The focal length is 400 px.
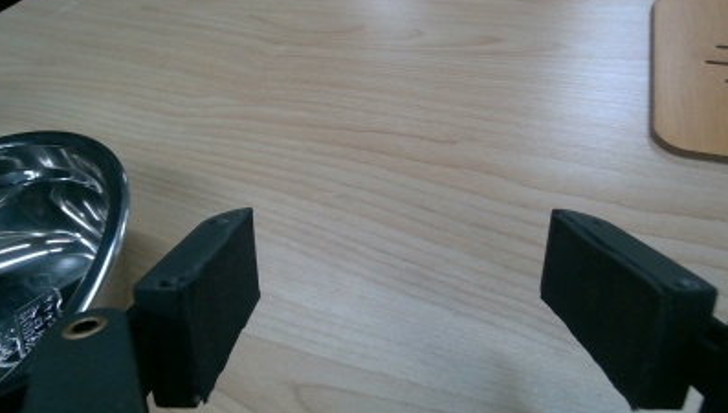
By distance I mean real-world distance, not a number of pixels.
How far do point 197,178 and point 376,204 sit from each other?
3.83 inches

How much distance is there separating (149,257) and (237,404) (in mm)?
82

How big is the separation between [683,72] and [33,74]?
1.404ft

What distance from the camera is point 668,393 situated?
6.8 centimetres

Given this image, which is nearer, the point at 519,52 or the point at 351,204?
the point at 351,204

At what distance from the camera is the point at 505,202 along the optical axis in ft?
0.552

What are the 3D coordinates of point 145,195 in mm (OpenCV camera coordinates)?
(-112, -6, 204)

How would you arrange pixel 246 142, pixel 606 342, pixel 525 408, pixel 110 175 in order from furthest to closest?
pixel 246 142, pixel 110 175, pixel 525 408, pixel 606 342

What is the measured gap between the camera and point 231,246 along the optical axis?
0.276ft

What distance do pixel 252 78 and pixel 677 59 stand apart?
24.0 cm

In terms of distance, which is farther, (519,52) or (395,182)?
(519,52)

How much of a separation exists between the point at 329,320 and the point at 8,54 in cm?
37.9

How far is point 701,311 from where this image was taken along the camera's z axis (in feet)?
0.206

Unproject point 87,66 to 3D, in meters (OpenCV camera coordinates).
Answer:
(-0.210, -0.106, 0.301)

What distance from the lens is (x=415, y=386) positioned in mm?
129

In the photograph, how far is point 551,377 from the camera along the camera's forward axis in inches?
4.90

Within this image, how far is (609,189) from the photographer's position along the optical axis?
0.539 ft

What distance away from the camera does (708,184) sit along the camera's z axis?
0.522 ft

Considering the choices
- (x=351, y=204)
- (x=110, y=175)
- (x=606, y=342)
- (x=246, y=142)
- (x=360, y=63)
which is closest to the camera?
(x=606, y=342)

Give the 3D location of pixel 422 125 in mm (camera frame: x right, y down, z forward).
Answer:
(30, -42, 205)

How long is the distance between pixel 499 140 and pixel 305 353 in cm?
13.0

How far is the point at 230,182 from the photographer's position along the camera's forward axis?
201mm

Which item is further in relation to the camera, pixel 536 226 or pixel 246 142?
pixel 246 142
